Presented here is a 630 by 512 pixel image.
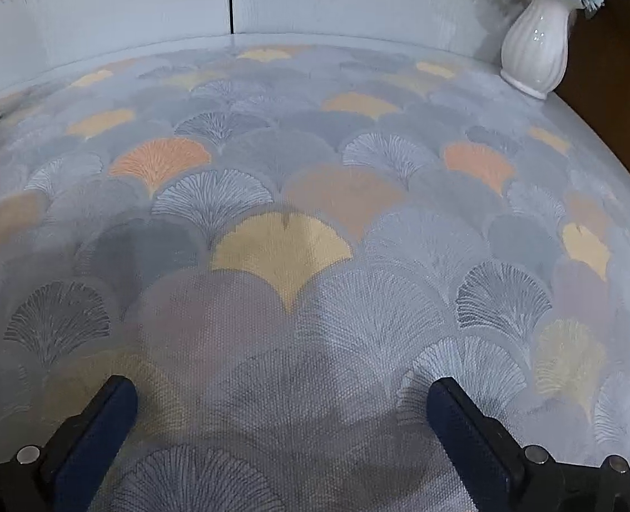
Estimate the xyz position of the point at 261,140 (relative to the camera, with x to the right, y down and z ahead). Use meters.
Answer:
(-0.029, -0.065, 0.184)

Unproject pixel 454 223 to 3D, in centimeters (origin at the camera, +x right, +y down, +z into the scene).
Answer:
(6.8, -1.7, 15.7)

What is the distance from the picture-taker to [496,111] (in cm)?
26.3

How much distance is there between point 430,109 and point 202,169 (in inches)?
6.90

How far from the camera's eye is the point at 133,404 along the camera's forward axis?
3.49 inches

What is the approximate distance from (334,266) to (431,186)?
78mm

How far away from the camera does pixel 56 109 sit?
21.8 cm

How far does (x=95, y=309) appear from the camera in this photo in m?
0.11

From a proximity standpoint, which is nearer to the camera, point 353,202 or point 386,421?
point 386,421

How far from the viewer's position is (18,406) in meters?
0.08

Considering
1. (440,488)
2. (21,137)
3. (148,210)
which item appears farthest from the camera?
(21,137)

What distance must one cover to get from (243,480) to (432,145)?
202mm

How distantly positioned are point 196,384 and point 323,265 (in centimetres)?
6.5

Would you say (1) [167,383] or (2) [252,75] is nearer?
(1) [167,383]

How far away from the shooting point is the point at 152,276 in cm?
12.2

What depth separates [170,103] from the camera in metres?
0.21

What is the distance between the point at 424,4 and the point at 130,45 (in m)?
0.41

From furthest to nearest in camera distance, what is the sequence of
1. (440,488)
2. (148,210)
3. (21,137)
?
(21,137) → (148,210) → (440,488)

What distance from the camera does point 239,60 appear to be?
11.01 inches

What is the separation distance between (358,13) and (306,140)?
349mm

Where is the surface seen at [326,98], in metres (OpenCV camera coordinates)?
(0.010, -0.112, 0.227)

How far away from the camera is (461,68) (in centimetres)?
34.2

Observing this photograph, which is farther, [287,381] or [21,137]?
[21,137]
